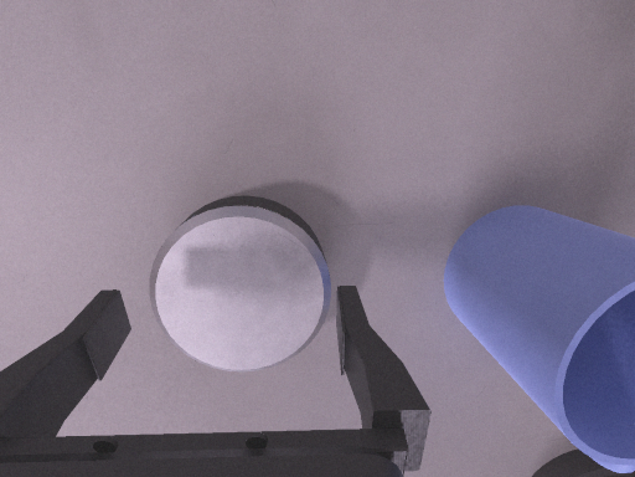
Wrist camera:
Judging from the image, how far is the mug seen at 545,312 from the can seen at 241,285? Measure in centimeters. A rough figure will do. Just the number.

12

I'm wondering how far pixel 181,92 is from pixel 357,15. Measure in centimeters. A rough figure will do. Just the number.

9

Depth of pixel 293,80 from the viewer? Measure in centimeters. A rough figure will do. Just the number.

19

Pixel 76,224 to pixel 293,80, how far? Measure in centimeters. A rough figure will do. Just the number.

13

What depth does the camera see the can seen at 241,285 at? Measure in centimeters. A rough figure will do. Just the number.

18

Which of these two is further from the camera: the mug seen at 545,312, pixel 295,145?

pixel 295,145

